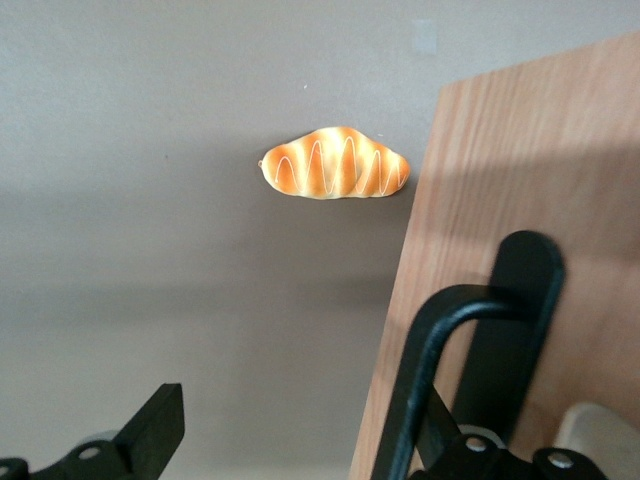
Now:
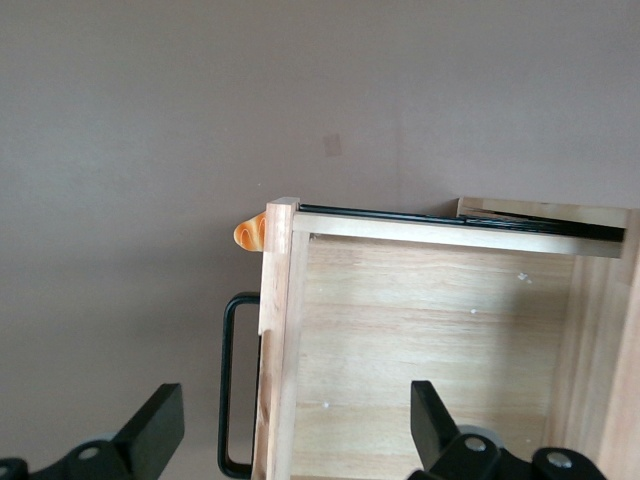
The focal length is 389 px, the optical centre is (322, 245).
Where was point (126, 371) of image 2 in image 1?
[66, 378]
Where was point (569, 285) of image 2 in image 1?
out of view
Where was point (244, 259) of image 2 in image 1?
[274, 207]
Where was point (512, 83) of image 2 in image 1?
out of view
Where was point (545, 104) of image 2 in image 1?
out of view
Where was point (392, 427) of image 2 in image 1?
out of view
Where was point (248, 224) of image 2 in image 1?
[289, 149]
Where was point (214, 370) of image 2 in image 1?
[212, 372]
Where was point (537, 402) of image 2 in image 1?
out of view
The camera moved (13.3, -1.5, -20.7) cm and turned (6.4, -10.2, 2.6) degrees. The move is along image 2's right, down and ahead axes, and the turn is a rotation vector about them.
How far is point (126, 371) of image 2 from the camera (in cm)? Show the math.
Same point in image 1: (66, 378)
Lens distortion: small
Corrected for the turn = (66, 378) rotated by (-6.4, 10.2, -2.6) degrees = (154, 423)
Disparity in y = 423 - 371 = 52 px
Pixels from centre = 423 - 245 = 178 px
Depth = (focal length * move down - pixels from centre * move ahead) / disparity = (389 * (-1.5) - 178 * (-20.7)) / 52 = (-583.5 - (-3684.6)) / 52 = 3101.1 / 52 = 59.6 cm
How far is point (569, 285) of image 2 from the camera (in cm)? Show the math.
Same point in image 1: out of view, so can't triangulate
Estimated depth ~ 37.1 cm
